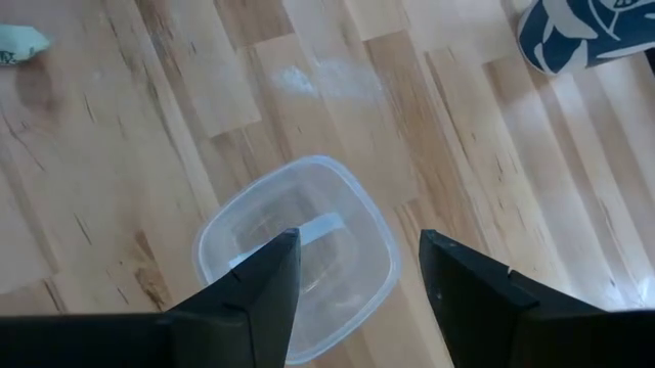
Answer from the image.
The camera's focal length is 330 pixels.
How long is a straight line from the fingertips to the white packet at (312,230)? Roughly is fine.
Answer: 11 centimetres
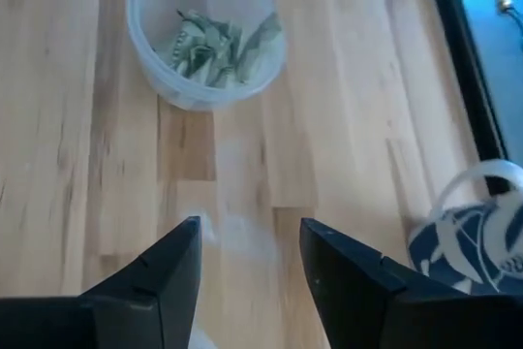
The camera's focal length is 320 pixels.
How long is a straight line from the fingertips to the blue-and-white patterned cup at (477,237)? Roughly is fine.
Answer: 20 centimetres
